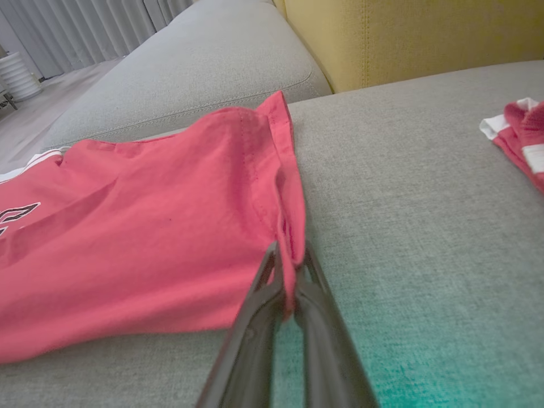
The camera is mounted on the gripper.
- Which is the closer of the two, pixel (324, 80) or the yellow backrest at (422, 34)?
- The yellow backrest at (422, 34).
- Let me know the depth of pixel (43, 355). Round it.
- Pixel (43, 355) sits about 0.12 m away.
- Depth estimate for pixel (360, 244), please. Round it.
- 0.13 m from the camera.
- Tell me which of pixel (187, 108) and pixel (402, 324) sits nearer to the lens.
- It's pixel (402, 324).
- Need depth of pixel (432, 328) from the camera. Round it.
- Approximately 0.10 m.
